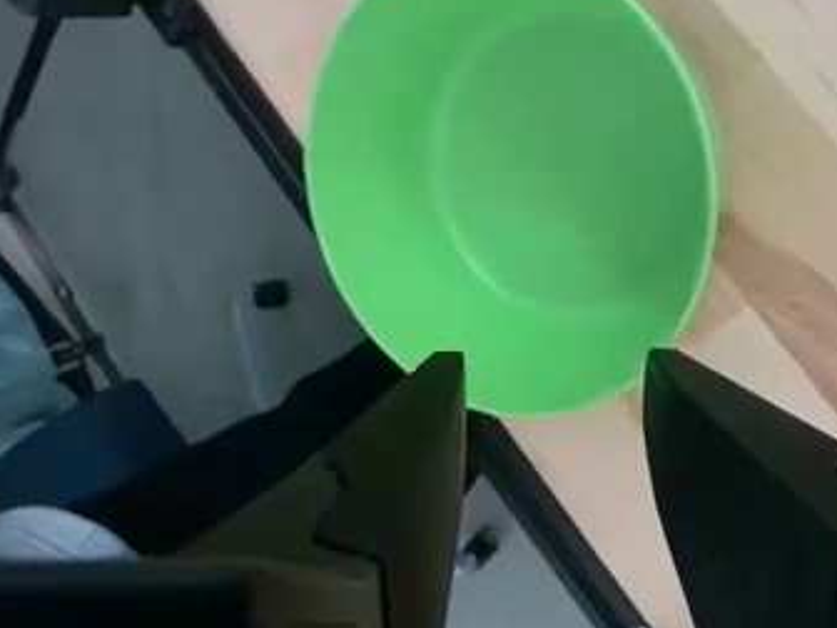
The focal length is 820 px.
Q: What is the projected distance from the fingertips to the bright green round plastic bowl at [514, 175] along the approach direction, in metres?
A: 0.145m
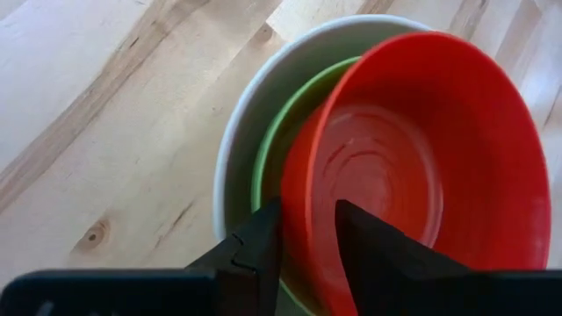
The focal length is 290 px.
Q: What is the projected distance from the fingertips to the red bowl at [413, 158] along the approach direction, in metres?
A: 0.048m
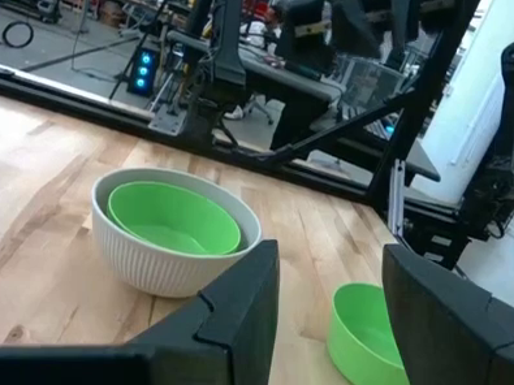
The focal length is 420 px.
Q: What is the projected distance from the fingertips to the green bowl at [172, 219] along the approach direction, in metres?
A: 0.299m
